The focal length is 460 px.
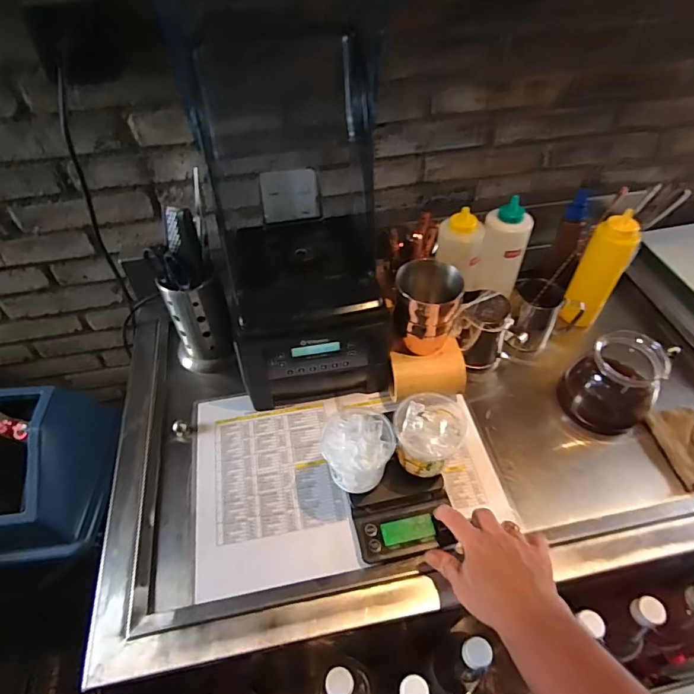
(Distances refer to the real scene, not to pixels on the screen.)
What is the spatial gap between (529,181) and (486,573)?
72.8 cm

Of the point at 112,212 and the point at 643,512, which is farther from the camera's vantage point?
the point at 112,212

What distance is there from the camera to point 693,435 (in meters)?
0.67

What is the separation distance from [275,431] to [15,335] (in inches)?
25.36

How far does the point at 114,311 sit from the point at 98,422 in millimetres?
225

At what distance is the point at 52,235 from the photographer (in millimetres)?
800

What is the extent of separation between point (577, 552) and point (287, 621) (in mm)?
361

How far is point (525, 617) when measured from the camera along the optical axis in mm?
411

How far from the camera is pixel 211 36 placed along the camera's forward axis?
24.48 inches

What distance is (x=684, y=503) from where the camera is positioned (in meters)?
0.61

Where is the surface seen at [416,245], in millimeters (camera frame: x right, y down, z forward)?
(98, -144, 654)

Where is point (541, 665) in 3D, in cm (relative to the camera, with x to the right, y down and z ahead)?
(15.6, 25.4, 36.7)

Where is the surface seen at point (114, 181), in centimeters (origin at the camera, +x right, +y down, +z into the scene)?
(-38.4, -27.3, 75.6)

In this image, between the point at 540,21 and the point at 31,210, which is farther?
the point at 31,210

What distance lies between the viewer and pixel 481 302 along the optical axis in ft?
2.40

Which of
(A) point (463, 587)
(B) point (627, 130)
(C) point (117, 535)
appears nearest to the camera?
(A) point (463, 587)

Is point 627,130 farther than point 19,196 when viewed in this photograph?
Yes

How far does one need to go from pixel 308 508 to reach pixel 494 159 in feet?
2.27

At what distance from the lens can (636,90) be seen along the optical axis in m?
0.81

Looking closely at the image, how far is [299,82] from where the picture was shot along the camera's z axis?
2.306 ft

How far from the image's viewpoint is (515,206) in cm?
70.0

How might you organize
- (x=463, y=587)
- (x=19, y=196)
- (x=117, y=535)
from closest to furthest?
(x=463, y=587)
(x=117, y=535)
(x=19, y=196)

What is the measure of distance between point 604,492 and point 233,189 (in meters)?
0.75
